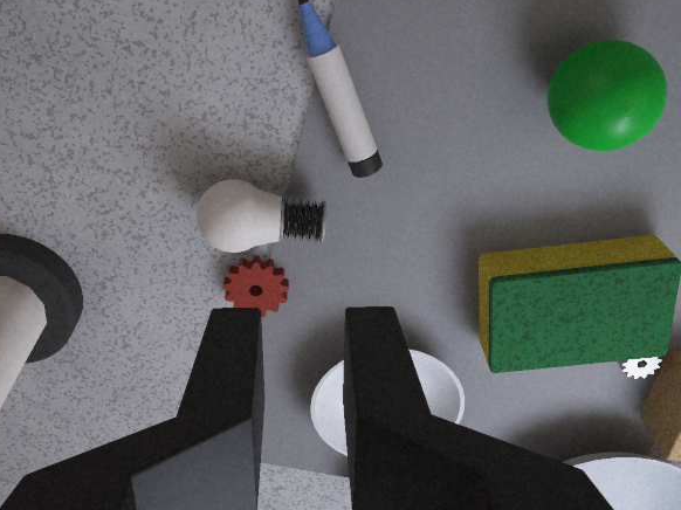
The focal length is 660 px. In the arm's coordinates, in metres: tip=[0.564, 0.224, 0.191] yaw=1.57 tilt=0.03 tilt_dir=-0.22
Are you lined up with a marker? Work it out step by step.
Marker: at (338, 92)
Spot straight below the gripper: (304, 41)
Error right in the image: about 0.018 m
Error up in the image: about -0.022 m
Image right, in the arm's axes = (cos(yaw), sin(yaw)) = (cos(1.57), sin(1.57)) = (0.001, 1.000)
Image up, in the arm's axes = (-sin(yaw), cos(yaw)) = (-1.000, 0.001)
Move = error right * image right + error up * image up = 0.018 * (0.001, 1.000) + (-0.022) * (-1.000, 0.001) = (0.022, 0.018) m
New position = tip + move = (0.564, 0.224) + (0.022, 0.018) = (0.586, 0.242) m
Distance to move = sqrt(0.022^2 + 0.018^2) = 0.028 m
Lined up (within 0.02 m)? 0.028 >= 0.02, so no
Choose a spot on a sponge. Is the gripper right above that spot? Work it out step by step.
Sponge: at (577, 303)
Spot straight below the gripper: (304, 41)
Error right in the image: about 0.165 m
Error up in the image: about -0.148 m
Image right, in the arm's axes = (cos(yaw), sin(yaw)) = (cos(1.57), sin(1.57)) = (0.001, 1.000)
Image up, in the arm's axes = (-sin(yaw), cos(yaw)) = (-1.000, 0.001)
Move = error right * image right + error up * image up = 0.165 * (0.001, 1.000) + (-0.148) * (-1.000, 0.001) = (0.148, 0.165) m
New position = tip + move = (0.564, 0.224) + (0.148, 0.165) = (0.712, 0.389) m
Distance to move = sqrt(0.148^2 + 0.165^2) = 0.222 m
Lined up (within 0.02 m)? 0.222 >= 0.02, so no
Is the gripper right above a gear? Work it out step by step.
Gear: at (260, 277)
Spot straight below the gripper: (304, 41)
Error right in the image: about -0.029 m
Error up in the image: about -0.146 m
Image right, in the arm's axes = (cos(yaw), sin(yaw)) = (cos(1.57), sin(1.57)) = (0.001, 1.000)
Image up, in the arm's axes = (-sin(yaw), cos(yaw)) = (-1.000, 0.001)
Move = error right * image right + error up * image up = -0.029 * (0.001, 1.000) + (-0.146) * (-1.000, 0.001) = (0.146, -0.029) m
New position = tip + move = (0.564, 0.224) + (0.146, -0.029) = (0.710, 0.195) m
Distance to move = sqrt(0.146^2 + (-0.029)^2) = 0.149 m
Lined up (within 0.02 m)? 0.149 >= 0.02, so no
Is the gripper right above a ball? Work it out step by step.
Ball: at (606, 95)
Spot straight below the gripper: (304, 41)
Error right in the image: about 0.146 m
Error up in the image: about -0.012 m
Image right, in the arm's axes = (cos(yaw), sin(yaw)) = (cos(1.57), sin(1.57)) = (0.001, 1.000)
Image up, in the arm's axes = (-sin(yaw), cos(yaw)) = (-1.000, 0.001)
Move = error right * image right + error up * image up = 0.146 * (0.001, 1.000) + (-0.012) * (-1.000, 0.001) = (0.012, 0.146) m
New position = tip + move = (0.564, 0.224) + (0.012, 0.146) = (0.576, 0.370) m
Distance to move = sqrt(0.012^2 + 0.146^2) = 0.146 m
Lined up (within 0.02 m)? 0.146 >= 0.02, so no
